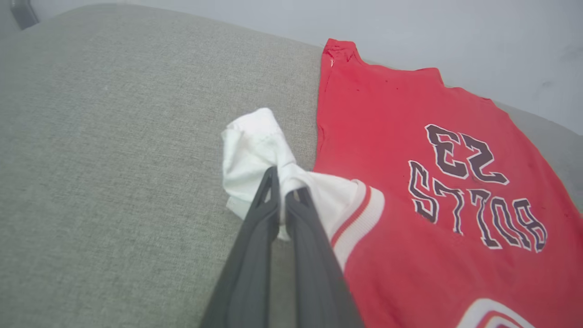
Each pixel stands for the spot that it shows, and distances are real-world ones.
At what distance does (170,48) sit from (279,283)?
0.967 feet

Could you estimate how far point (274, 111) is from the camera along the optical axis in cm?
23.5

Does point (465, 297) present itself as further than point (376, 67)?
No

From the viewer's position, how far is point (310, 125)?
23.4 cm

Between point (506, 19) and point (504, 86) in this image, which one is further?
point (504, 86)

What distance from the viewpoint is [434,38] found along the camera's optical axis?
1.771 ft

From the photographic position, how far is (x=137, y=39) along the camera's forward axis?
27.7 cm

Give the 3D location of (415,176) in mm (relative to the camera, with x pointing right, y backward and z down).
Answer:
(125, -219, 20)

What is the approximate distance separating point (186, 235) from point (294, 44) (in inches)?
13.21

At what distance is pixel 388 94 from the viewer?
31.1 cm

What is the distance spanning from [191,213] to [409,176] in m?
0.199

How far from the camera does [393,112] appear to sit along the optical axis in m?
0.284

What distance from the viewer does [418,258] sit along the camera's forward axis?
156 millimetres

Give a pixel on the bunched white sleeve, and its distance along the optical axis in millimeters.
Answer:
(255, 146), 103 millimeters

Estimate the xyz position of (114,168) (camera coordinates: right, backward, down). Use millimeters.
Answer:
(-132, -165, 9)

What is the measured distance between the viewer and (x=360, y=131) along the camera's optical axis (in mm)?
244
